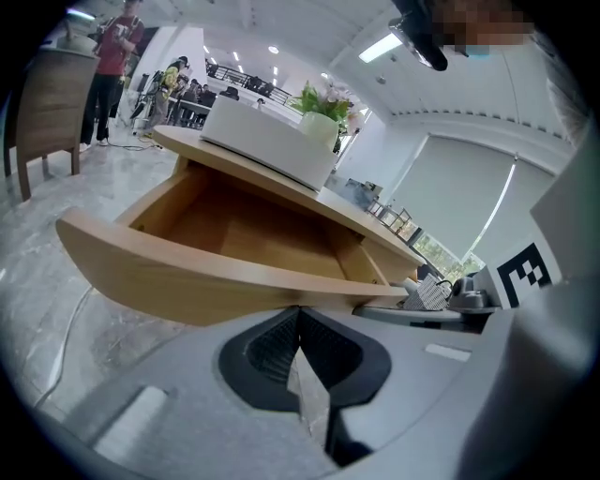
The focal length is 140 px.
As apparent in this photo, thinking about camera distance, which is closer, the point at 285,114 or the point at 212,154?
the point at 212,154

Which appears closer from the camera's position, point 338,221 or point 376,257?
point 338,221

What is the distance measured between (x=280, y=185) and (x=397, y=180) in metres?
3.123

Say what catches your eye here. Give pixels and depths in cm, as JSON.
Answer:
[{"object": "white box", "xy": [266, 141], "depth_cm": 21.1}, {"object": "potted plant", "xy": [322, 109], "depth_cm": 25.6}]

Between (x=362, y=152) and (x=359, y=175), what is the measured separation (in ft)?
2.712

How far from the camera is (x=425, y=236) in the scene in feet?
6.108

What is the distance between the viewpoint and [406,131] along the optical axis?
86.89 inches

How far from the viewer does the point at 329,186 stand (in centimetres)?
416.1

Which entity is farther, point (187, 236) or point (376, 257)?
point (376, 257)

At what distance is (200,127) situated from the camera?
208.1cm

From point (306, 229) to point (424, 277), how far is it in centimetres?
164.0

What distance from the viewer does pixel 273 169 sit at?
0.803 feet

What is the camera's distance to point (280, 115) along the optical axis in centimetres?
627.2

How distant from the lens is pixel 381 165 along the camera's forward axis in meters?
2.716

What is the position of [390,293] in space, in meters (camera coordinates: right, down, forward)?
(0.124, 0.077, 0.165)

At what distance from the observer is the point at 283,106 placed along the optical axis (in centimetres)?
594.8

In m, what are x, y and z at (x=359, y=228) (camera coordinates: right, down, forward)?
(0.109, -0.016, 0.242)

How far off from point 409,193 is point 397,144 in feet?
4.078
